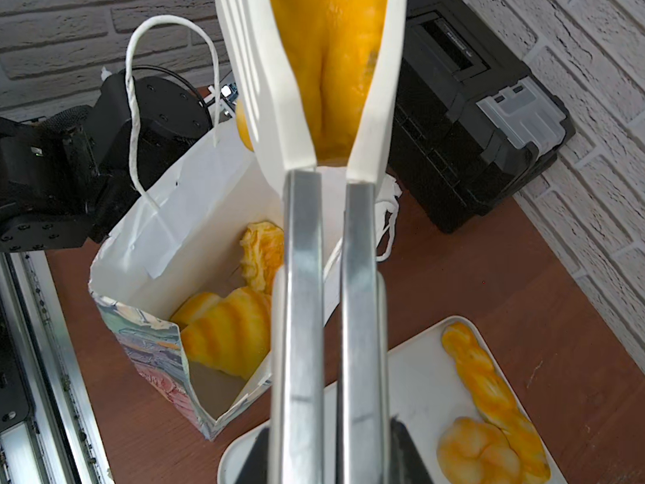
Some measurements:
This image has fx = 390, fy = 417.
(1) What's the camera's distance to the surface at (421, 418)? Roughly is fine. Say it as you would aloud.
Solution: Twenty inches.
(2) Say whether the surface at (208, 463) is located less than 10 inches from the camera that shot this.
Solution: No.
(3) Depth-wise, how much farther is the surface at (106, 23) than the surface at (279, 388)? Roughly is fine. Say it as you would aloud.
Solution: Nineteen inches.
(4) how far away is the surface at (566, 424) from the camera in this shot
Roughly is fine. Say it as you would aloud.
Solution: Twenty-two inches.
